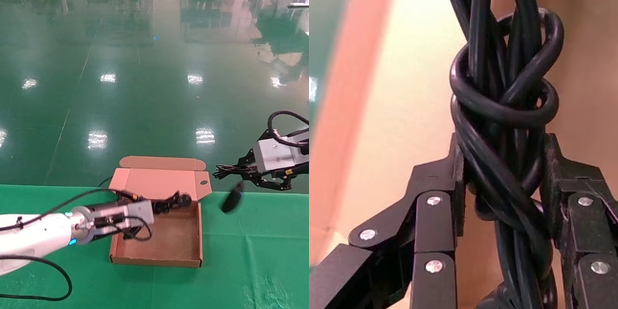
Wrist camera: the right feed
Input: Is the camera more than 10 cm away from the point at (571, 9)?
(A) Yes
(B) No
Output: (A)
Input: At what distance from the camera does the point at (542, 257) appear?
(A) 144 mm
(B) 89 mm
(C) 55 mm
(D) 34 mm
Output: (A)
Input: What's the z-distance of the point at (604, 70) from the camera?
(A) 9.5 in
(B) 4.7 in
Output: (A)
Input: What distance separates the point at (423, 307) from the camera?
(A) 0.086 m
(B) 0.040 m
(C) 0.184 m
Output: (A)
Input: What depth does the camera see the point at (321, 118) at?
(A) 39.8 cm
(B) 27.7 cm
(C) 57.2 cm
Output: (A)
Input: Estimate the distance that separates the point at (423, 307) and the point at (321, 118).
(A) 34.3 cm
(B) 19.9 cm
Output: (A)
